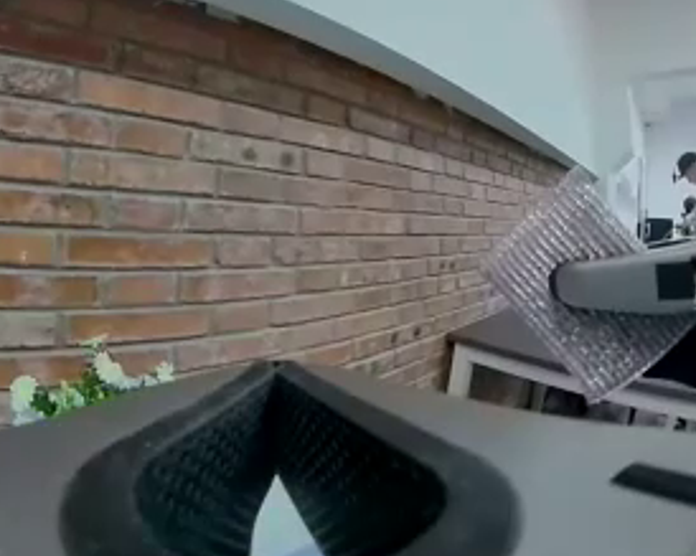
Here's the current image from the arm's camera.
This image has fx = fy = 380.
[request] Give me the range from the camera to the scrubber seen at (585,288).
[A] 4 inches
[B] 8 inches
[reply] [B]
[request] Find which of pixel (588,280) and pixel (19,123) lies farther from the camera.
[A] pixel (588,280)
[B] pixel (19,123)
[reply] [B]
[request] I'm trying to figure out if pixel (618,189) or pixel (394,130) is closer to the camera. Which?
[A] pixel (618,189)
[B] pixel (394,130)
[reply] [B]
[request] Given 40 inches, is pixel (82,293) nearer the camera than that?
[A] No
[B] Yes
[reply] [B]
